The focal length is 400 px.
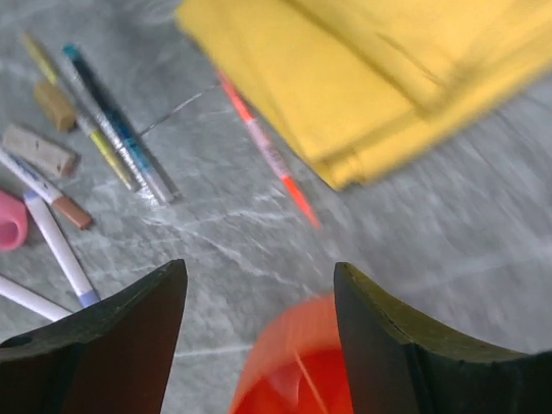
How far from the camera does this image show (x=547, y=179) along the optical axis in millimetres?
285

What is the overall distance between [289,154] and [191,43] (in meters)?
0.110

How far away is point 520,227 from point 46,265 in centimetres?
37.1

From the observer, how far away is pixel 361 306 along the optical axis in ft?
0.327

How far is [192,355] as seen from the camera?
0.320 meters

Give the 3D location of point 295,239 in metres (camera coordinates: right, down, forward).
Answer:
(0.015, 0.025, 0.305)

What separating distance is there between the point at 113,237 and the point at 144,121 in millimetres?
95

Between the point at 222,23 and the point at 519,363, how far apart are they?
28.4cm

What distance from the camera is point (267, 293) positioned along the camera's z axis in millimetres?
310

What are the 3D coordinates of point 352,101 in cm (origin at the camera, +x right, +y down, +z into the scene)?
(5.1, -7.1, 27.2)

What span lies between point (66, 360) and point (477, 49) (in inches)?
10.81

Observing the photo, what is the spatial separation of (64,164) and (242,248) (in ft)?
0.496

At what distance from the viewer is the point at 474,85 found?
0.269m

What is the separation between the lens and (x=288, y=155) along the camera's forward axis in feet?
0.985

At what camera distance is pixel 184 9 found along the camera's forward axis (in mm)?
279

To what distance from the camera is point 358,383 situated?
0.338 feet

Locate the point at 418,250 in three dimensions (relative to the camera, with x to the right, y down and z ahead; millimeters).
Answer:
(106, 32, 297)

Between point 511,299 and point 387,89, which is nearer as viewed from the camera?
point 387,89

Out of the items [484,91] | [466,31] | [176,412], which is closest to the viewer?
[466,31]

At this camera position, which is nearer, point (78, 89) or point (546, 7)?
point (546, 7)

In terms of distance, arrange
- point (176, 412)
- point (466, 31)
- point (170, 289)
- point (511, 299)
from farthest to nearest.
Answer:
point (176, 412) → point (511, 299) → point (466, 31) → point (170, 289)

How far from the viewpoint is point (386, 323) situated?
0.086 m
